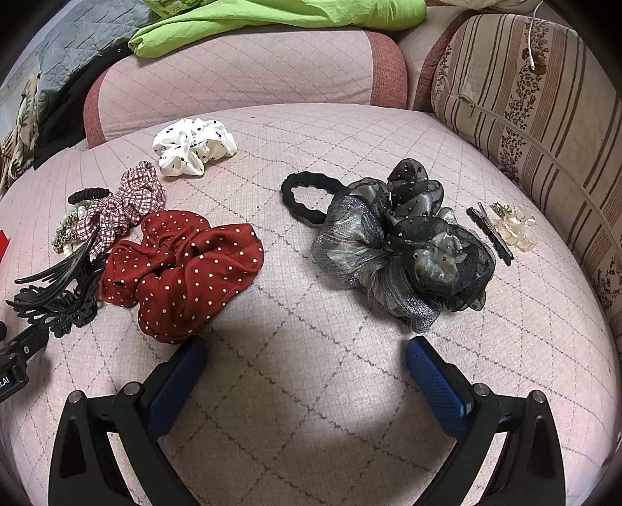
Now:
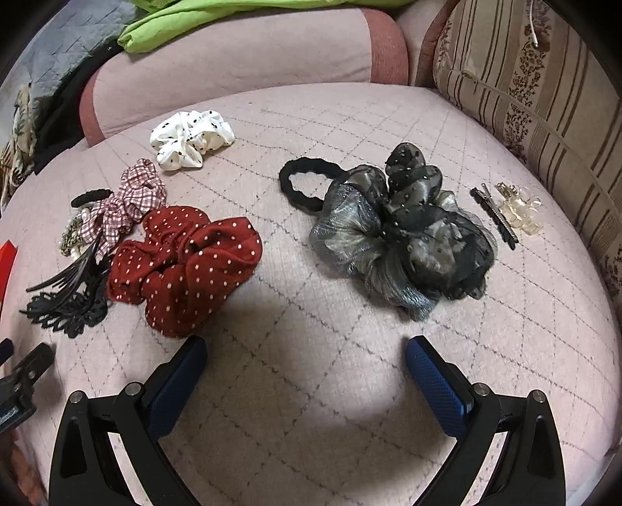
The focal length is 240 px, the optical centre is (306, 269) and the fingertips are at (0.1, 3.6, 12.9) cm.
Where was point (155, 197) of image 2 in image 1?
[154, 200]
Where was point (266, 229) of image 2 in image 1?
[267, 239]
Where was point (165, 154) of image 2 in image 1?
[167, 159]
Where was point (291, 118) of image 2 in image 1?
[293, 134]
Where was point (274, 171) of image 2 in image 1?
[275, 183]
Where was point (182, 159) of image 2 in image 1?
[184, 166]
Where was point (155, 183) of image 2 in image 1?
[156, 187]
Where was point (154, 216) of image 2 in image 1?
[152, 218]
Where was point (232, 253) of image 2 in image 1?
[234, 259]
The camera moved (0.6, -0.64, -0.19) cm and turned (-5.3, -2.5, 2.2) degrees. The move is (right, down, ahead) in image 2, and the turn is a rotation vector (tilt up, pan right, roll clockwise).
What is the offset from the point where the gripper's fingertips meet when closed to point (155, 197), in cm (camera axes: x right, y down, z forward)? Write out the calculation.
In image 1: (154, 200)
Lens distortion: too large to triangulate
Depth by eye ≈ 15.2 cm
Right of the camera ≈ -11.7 cm
Down from the camera ≈ -5.5 cm
Offset = (right, down, depth) - fingertips = (-11.7, -5.5, 15.2) - (0.1, 3.6, 12.9) = (-11.8, -9.1, 2.3) cm
Is that point where the fingertips would close? no
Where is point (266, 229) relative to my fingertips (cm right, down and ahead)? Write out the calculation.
In image 1: (267, 239)
Lens distortion: small
With the camera's turn undone = (267, 239) rotated by (5.3, 2.5, -2.2) degrees = (276, 218)
Parallax in y = 218 - 229 = -11 px
Pixels from centre = 218 - 269 = -51 px
Depth = (focal length · move down - pixels from centre · move ahead) / parallax = (240 · (-0.64) - (-51) · (-0.19)) / (-11) = (-153.6 - 9.69) / (-11) = -163.29 / (-11) = 14.8 cm
Right of the camera = (x - centre x) · depth / focal length = (266 - 306) · 14.8 / 240 = -2.5 cm
Down from the camera = (y - centre y) · depth / focal length = (229 - 269) · 14.8 / 240 = -2.5 cm
Offset = (right, down, depth) - fingertips = (-2.5, -2.5, 14.8) - (0.1, 3.6, 12.9) = (-2.6, -6.1, 1.9) cm
Is that point where the fingertips would close? no
